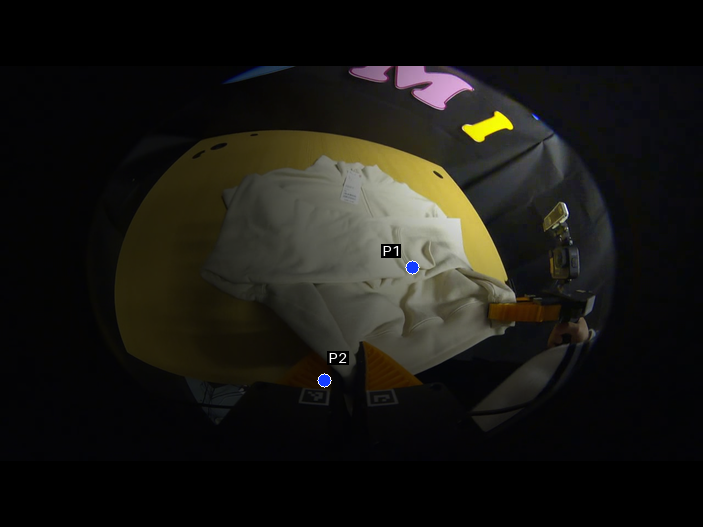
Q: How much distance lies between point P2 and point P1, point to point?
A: roughly 23.0 cm
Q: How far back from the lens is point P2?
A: I'd estimate 8.1 cm.
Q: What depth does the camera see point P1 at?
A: It's roughly 26.7 cm from the lens.
